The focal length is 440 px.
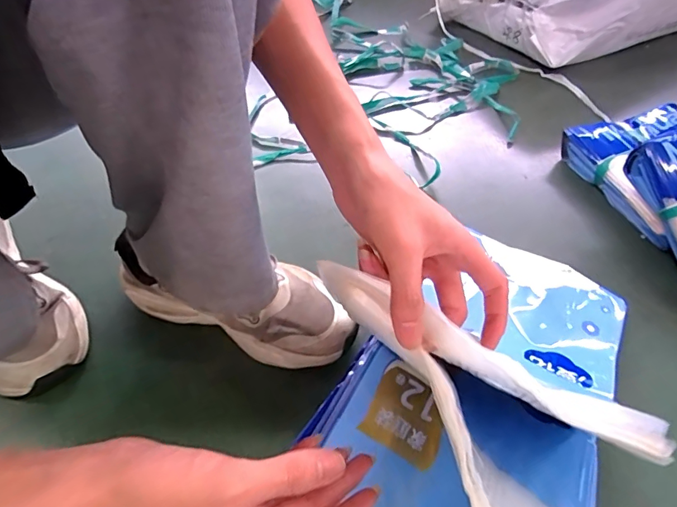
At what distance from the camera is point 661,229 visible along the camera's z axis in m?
0.518

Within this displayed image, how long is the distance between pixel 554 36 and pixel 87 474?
0.912 meters

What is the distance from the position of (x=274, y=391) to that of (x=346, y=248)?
203mm

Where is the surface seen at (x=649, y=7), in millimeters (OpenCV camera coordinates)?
(604, -476, 739)

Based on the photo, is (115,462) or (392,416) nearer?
(115,462)

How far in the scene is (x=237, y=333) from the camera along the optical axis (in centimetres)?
48.6

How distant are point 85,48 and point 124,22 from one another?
0.025 m

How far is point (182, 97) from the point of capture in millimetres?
233

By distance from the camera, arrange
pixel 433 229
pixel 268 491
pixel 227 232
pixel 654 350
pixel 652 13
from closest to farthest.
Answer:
pixel 268 491
pixel 433 229
pixel 227 232
pixel 654 350
pixel 652 13

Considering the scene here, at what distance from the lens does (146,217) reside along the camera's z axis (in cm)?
38.4

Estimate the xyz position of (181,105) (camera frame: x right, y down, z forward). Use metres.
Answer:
(-0.084, -0.081, 0.239)

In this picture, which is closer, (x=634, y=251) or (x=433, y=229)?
(x=433, y=229)

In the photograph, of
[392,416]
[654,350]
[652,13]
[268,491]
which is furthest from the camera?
[652,13]

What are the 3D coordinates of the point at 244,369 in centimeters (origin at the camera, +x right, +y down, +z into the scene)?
(-9.9, 12.4, 50.9)

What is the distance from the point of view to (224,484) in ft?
0.786

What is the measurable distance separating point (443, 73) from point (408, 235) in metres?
0.692

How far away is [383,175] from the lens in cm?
26.7

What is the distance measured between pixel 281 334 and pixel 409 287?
0.795 feet

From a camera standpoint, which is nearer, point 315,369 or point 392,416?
point 392,416

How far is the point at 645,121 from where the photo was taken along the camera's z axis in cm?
65.2

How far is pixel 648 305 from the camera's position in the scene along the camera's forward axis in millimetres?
513

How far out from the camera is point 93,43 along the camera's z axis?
217mm

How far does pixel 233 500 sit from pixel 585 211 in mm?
592
